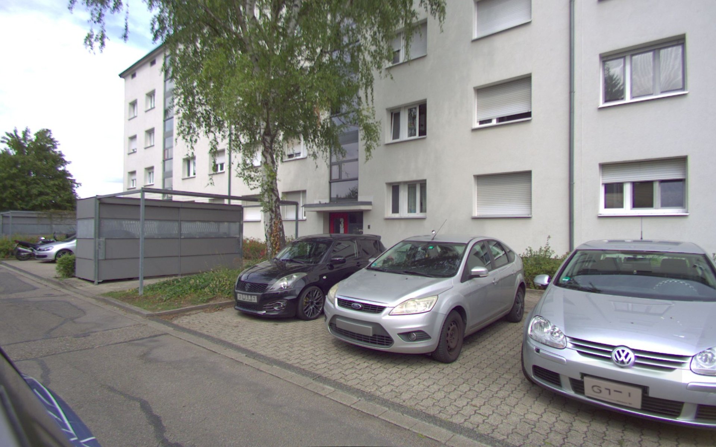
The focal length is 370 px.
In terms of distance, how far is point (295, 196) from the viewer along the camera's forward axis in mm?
17530

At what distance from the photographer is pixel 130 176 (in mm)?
30601

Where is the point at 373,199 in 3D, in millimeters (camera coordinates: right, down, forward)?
(802, -845, 14268)

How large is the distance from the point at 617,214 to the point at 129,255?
13.0 meters

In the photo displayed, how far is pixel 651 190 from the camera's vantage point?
30.3 feet

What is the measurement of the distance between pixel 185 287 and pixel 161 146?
21881 millimetres

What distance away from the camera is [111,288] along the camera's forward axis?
9.53 metres

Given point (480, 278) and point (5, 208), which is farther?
point (5, 208)

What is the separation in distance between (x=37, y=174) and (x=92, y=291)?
72.3 ft

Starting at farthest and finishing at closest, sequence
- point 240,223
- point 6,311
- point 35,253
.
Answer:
1. point 35,253
2. point 240,223
3. point 6,311

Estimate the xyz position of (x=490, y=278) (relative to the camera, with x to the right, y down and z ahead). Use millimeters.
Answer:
(1903, 752, 5116)

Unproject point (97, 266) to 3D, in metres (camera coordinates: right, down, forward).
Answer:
(-6.77, 1.16, 9.89)

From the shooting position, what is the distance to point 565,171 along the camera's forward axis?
398 inches

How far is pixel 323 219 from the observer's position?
52.6 feet

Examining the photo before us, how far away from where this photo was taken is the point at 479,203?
11893 mm

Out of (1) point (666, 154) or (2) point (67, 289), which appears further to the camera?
(2) point (67, 289)

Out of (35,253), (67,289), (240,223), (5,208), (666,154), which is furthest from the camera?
(5,208)

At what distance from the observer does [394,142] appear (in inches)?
539

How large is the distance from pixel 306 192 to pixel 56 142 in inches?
838

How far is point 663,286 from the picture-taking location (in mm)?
4391

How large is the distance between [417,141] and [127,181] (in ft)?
88.7

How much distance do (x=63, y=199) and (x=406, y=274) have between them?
28.4 meters

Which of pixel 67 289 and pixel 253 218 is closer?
pixel 67 289
